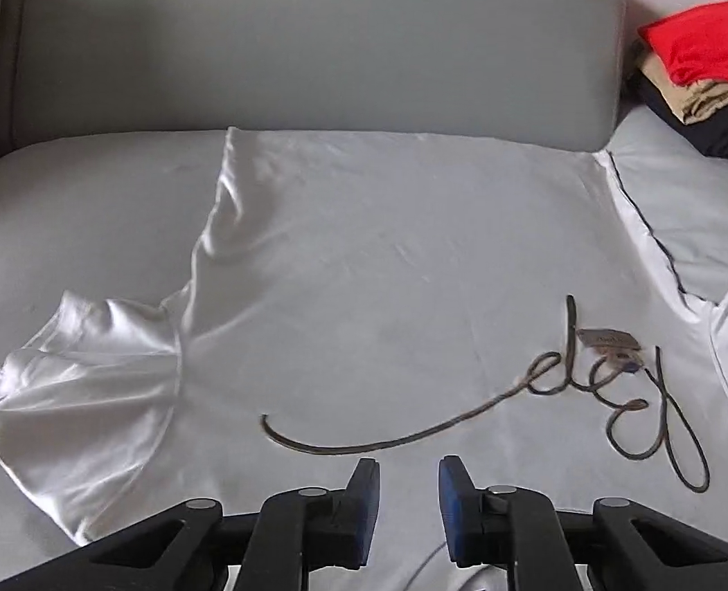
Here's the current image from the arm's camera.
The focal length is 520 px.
sensor-to-surface at column 557, row 394 distance (mm)	303
camera-to-surface at column 354, row 506 distance (mm)	97
less depth (the surface at column 722, row 48 vs the surface at column 412, row 467)	surface at column 412, row 467
the surface at column 377, row 190 depth estimate (mm)	493
3D dist the surface at column 377, row 190 to the surface at column 722, row 48 (mm)	478
the surface at column 284, row 164 camera depth (mm)	525
